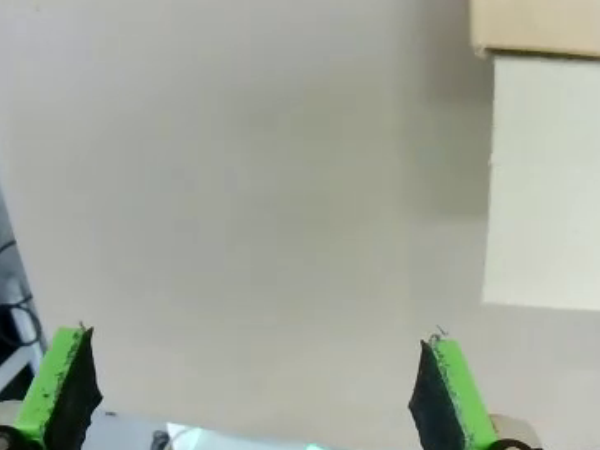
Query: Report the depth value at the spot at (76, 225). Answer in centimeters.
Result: 44.6cm
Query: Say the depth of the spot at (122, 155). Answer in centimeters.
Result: 40.9cm
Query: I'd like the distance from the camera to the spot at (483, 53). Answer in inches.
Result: 9.0in
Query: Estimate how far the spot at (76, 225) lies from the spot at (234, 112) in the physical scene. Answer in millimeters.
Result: 167mm
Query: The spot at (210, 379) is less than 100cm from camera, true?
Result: yes
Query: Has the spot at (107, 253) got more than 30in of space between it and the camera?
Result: no
